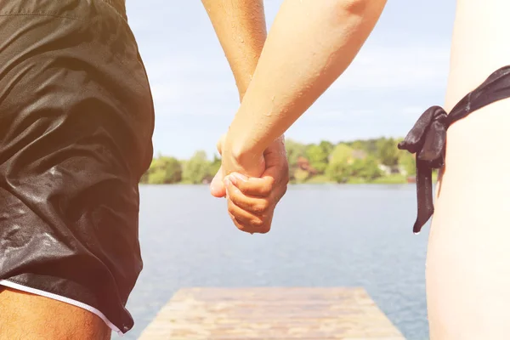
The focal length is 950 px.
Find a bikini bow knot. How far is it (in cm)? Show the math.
Position in the image: (427, 156)
Endpoints: (419, 231), (431, 107)
Size in the image = sqrt((431 - 419)^2 + (231 - 107)^2) = 125 px
True size ≈ 16.5 cm
Depth = focal length * true size / size in the image = 950 * 16.5 / 125 = 125.4 cm
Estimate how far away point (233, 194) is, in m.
1.621
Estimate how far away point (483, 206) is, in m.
1.173
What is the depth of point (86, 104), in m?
1.514
